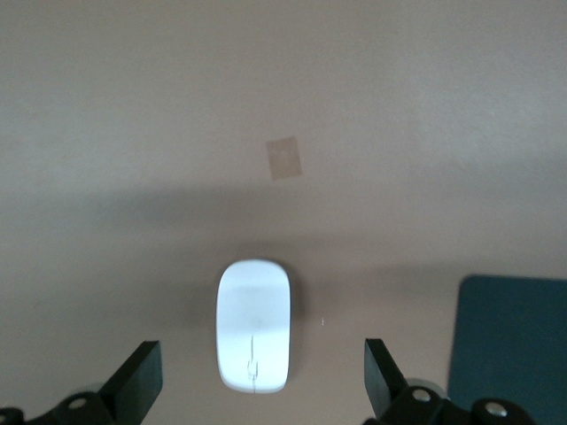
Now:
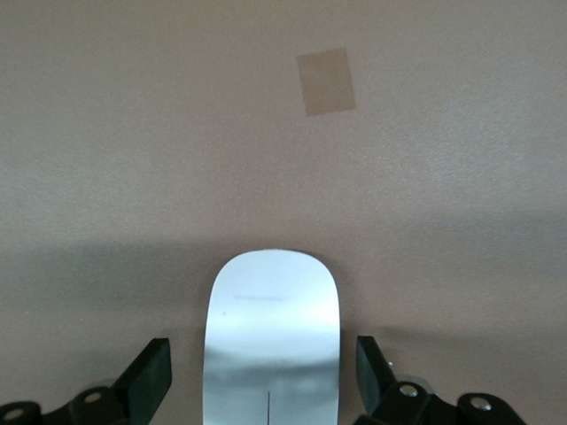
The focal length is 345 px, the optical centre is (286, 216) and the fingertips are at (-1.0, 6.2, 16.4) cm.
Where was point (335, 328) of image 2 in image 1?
[289, 308]
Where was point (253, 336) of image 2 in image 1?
[243, 311]
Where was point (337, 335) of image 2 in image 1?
[290, 312]
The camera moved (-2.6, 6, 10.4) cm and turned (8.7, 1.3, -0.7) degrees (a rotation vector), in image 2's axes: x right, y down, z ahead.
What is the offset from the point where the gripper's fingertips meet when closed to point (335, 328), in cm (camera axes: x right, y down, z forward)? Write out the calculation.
Match in image 1: (289, 308)
Lens distortion: small
Corrected for the turn = (289, 308) rotated by (-8.7, -1.3, 0.7) degrees = (280, 367)
Shift in x = 280 - 335 = -55 px
Pixels from centre = 280 - 286 = -6 px
Depth = (focal length × move right - pixels from centre × move ahead) / shift = (345 × (-2.6) - (-6) × 10.4) / (-55) = (-897 - (-62.4)) / (-55) = -834.6 / (-55) = 15.2 cm
Right of the camera = (x - centre x) × depth / focal length = (335 - 286) × 15.2 / 345 = 2.2 cm
Down from the camera = (y - centre y) × depth / focal length = (328 - 216) × 15.2 / 345 = 4.9 cm
From the fingertips = (right, down, depth) - fingertips = (2.2, 4.9, 15.2) - (-1.0, 6.2, 16.4) = (3.2, -1.3, -1.2) cm
Between the fingers? maybe
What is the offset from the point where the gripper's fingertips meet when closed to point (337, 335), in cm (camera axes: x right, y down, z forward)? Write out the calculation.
Match in image 1: (290, 312)
Lens distortion: small
Corrected for the turn = (290, 312) rotated by (-8.7, -1.3, 0.7) degrees = (281, 371)
Shift in x = 281 - 337 = -56 px
Pixels from centre = 281 - 286 = -5 px
Depth = (focal length × move right - pixels from centre × move ahead) / shift = (345 × (-2.6) - (-5) × 10.4) / (-56) = (-897 - (-52)) / (-56) = -845 / (-56) = 15.1 cm
Right of the camera = (x - centre x) × depth / focal length = (337 - 286) × 15.1 / 345 = 2.2 cm
Down from the camera = (y - centre y) × depth / focal length = (335 - 216) × 15.1 / 345 = 5.2 cm
From the fingertips = (right, down, depth) - fingertips = (2.2, 5.2, 15.1) - (-1.0, 6.2, 16.4) = (3.2, -1.0, -1.3) cm
Between the fingers? maybe
